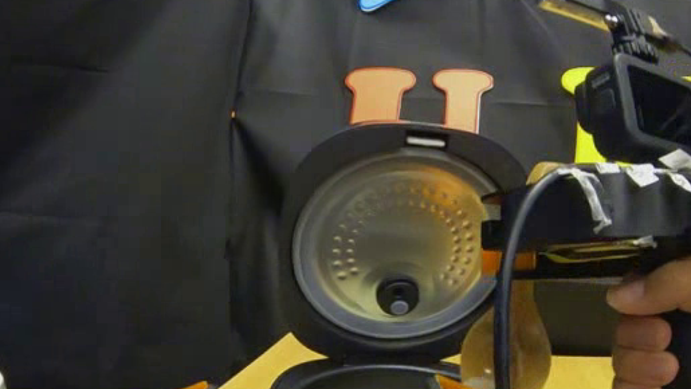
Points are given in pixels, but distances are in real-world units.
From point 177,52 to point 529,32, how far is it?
0.76 meters

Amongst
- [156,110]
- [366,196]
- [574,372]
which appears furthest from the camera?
[156,110]

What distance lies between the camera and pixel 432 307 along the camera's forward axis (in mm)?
380

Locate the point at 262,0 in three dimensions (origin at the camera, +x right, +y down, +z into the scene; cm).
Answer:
(-20.8, -56.8, 97.9)

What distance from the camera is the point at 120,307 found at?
0.78 metres

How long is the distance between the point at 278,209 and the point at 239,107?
285 mm

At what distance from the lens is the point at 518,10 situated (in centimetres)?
78.7

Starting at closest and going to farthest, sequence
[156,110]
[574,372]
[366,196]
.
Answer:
1. [366,196]
2. [574,372]
3. [156,110]

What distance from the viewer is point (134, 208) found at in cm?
80.4

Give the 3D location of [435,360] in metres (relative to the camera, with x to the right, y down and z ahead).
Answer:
(0.089, 0.183, 0.382)

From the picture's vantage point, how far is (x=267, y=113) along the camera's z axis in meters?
0.94

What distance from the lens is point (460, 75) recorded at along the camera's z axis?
84.4 centimetres

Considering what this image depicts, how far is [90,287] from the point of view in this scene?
0.73 meters

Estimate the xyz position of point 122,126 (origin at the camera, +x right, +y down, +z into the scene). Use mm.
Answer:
(-451, -161, 776)

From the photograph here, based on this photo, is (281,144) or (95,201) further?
(281,144)

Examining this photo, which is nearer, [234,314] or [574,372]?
[574,372]

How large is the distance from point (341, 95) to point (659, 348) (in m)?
0.87

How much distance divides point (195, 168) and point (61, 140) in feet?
1.02

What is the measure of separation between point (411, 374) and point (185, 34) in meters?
0.89

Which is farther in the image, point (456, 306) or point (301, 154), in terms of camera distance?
point (301, 154)

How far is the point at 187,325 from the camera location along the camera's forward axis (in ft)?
2.92

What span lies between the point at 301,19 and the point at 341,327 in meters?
0.87

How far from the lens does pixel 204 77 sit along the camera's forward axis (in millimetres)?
907
